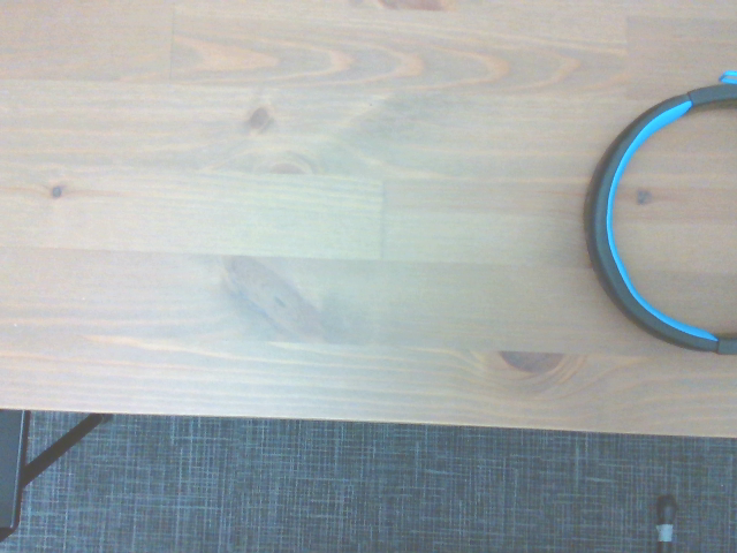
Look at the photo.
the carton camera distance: Not visible.
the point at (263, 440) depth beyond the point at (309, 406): 77.7 centimeters.
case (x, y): Not visible.
